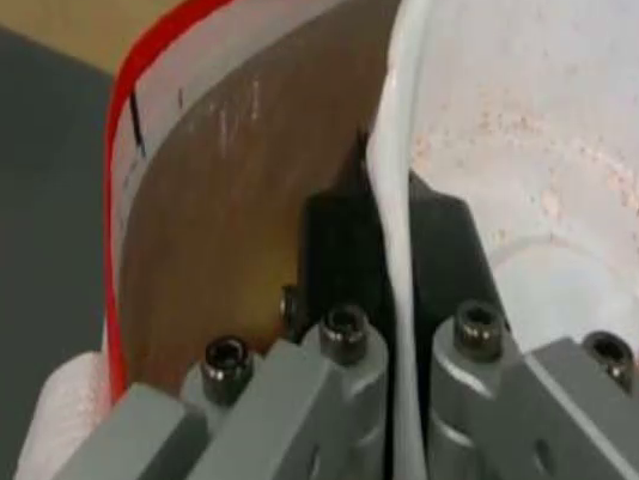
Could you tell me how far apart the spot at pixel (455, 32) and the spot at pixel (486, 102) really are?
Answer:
Approximately 3.0 cm
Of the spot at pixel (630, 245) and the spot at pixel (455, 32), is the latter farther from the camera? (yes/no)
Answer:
No
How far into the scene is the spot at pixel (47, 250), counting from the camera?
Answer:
Approximately 42.6 cm
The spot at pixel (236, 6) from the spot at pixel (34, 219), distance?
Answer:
Approximately 31.6 cm
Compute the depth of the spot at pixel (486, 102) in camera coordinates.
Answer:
Approximately 20.2 cm
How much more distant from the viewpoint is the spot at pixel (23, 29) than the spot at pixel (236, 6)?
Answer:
Approximately 33.1 cm
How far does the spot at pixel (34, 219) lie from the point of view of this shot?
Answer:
Approximately 43.3 cm
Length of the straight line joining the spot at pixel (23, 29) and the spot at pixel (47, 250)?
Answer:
Approximately 18.2 cm
